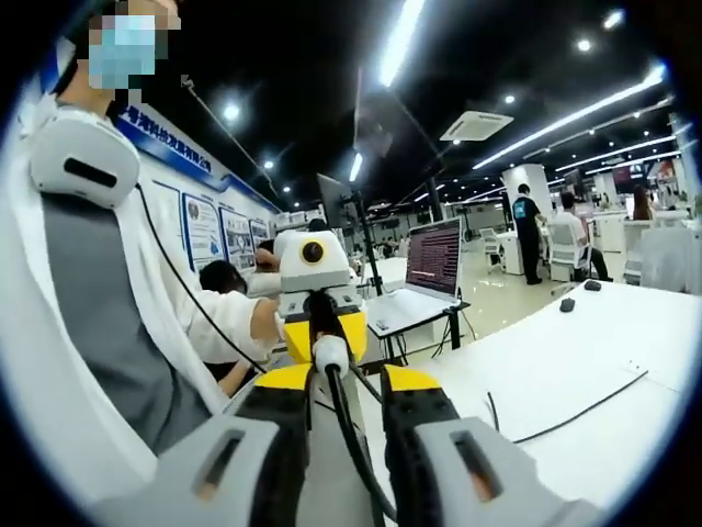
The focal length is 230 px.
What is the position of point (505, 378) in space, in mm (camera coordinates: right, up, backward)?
(366, -268, -413)

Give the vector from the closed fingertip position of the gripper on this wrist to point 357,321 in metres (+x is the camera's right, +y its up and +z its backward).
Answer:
(0.001, 0.018, -0.052)

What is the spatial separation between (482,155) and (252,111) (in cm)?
466.0

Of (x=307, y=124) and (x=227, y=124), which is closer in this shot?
(x=227, y=124)

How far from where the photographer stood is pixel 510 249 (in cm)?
342.9

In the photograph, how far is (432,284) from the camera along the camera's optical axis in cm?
73.0

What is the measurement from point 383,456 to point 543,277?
12.673ft

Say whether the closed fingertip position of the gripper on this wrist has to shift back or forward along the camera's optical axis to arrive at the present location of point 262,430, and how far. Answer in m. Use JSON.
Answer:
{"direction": "back", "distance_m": 0.070}

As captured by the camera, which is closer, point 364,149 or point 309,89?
point 364,149

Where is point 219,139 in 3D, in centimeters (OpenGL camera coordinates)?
(-168.0, 160.8, -229.7)

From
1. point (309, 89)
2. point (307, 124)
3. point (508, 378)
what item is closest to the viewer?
point (508, 378)

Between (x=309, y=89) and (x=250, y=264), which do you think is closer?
(x=309, y=89)

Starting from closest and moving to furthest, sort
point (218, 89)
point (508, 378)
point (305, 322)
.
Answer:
point (305, 322)
point (508, 378)
point (218, 89)

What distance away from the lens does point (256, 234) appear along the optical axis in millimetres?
3267

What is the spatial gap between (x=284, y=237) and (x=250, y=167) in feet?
11.96

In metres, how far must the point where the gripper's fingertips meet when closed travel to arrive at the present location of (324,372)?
0.02

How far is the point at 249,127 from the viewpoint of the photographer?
232.4 centimetres

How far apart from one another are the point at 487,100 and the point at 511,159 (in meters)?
3.23

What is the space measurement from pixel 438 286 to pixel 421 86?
8.119ft

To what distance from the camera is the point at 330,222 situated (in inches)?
56.33

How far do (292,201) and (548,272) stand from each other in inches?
194.88

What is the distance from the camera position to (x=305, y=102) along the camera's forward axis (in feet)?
7.07

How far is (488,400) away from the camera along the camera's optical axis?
0.37m

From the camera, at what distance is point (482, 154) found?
4127 millimetres

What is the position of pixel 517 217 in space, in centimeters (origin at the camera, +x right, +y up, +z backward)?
(254.4, 73.1, -283.2)

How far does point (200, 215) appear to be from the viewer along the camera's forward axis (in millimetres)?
1869

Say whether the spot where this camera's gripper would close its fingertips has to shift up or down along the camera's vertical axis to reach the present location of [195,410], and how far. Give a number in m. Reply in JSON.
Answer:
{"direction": "down", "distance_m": 0.109}
